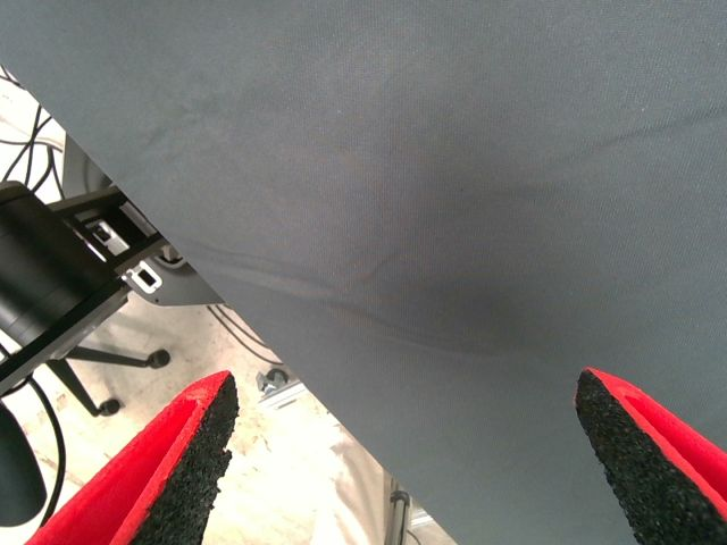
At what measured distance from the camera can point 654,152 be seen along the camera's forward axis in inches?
7.08

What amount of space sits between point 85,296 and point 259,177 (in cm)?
35.3

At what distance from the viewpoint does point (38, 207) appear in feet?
1.526

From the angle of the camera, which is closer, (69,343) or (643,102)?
(643,102)

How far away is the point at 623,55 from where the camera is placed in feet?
0.544

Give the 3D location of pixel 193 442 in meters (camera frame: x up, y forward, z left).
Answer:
(-0.027, 0.073, 0.029)

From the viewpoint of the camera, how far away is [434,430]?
27.0 centimetres

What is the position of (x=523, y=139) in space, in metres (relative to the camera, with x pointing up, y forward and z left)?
(0.060, 0.186, -0.066)

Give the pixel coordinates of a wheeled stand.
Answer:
[80,388]

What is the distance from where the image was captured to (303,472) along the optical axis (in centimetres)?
169.6

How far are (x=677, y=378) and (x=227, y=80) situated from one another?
0.268m

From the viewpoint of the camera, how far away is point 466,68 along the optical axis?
6.94 inches

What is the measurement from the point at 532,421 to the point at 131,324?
1.536 m

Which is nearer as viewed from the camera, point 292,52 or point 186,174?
point 292,52

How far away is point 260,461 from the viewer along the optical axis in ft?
5.607

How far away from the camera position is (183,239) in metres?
0.235

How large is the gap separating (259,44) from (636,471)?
19.5 cm

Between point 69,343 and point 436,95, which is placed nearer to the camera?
point 436,95
